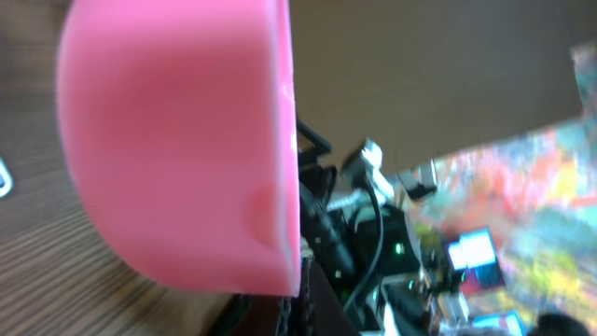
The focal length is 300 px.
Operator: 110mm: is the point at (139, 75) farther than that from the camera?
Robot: No
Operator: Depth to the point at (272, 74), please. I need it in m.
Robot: It's 0.057m away.
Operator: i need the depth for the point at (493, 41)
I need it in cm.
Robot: Its depth is about 69.5cm.
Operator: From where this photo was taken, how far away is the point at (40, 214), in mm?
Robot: 282mm or so.
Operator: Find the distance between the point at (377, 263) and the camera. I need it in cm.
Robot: Depth: 35.1cm.
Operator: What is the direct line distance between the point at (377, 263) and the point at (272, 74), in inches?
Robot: Somewhere around 13.2in.
